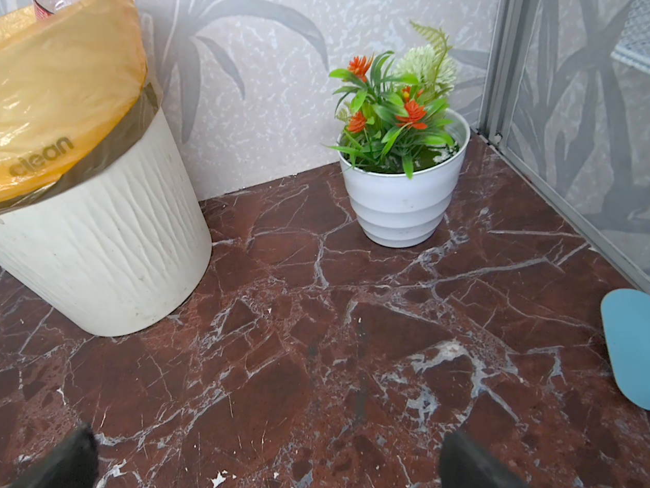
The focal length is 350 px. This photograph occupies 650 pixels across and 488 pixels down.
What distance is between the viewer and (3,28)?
348 mm

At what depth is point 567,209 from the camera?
519mm

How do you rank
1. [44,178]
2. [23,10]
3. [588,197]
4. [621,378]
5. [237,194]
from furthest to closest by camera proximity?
[237,194], [588,197], [23,10], [621,378], [44,178]

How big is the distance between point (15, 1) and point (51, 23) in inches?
10.45

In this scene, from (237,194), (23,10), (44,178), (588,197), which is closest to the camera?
(44,178)

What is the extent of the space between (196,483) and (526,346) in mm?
313

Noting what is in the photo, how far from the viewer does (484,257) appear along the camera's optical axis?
41.7cm

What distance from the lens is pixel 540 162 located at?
0.55 meters

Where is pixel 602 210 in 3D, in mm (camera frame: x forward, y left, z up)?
(474, -315, 36)

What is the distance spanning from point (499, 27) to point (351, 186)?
1.035 feet

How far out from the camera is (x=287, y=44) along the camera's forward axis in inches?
18.75

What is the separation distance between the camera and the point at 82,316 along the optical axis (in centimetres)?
36.0

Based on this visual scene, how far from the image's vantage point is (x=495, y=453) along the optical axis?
0.967 feet

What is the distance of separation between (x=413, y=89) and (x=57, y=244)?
34.8 centimetres

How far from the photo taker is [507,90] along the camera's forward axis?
1.831ft

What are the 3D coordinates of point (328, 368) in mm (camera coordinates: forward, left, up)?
(351, 0, -115)

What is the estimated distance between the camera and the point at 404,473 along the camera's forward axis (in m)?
0.29

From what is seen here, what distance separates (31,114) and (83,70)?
1.95 inches

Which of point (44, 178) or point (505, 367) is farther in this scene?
point (505, 367)

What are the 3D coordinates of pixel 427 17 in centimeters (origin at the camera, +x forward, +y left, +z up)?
(49.8, -12.9, 28.1)

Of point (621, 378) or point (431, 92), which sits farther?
point (431, 92)

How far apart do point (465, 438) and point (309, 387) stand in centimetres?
26.6

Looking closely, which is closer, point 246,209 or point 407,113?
point 407,113
